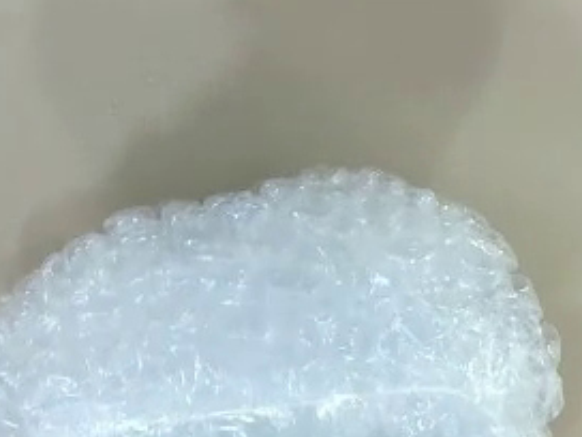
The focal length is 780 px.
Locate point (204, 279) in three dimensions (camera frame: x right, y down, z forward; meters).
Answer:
(-0.012, 0.008, 0.106)

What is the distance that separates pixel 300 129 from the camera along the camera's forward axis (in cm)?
15.3

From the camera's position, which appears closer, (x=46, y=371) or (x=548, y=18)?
(x=46, y=371)

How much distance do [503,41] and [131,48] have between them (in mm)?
74

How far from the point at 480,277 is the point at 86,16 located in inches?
3.46

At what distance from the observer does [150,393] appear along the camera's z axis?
0.310 feet

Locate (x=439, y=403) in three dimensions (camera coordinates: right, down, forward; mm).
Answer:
(20, 24, 98)

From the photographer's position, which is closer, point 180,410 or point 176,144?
point 180,410

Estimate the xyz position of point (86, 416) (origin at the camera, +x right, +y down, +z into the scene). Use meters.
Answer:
(-0.026, 0.025, 0.093)

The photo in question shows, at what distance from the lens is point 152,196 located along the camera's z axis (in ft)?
0.505

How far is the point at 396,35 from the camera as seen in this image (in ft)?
0.493

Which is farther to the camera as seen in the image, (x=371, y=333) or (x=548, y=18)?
(x=548, y=18)

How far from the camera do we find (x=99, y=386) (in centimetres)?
9.5

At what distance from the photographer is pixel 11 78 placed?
0.474 ft

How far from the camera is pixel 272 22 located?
147 mm

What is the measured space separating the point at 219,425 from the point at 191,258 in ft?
0.082

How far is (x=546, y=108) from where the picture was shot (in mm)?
158

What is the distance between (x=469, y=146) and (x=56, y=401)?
0.100 m

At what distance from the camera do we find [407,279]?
0.107 m

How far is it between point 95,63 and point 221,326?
69 mm

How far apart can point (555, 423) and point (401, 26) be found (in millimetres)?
101
